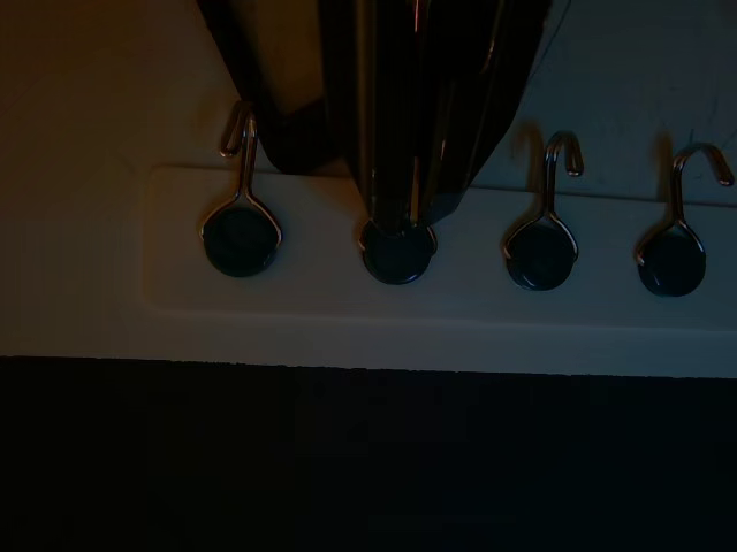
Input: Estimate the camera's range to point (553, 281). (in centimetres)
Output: Around 12.8cm.
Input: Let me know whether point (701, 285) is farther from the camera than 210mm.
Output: No.
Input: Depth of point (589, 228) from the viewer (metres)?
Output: Around 0.130m.
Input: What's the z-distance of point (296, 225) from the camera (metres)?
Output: Around 0.122m.
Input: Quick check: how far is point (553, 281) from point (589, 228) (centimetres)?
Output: Around 1.9cm.
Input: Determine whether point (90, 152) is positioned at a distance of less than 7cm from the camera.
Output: No.
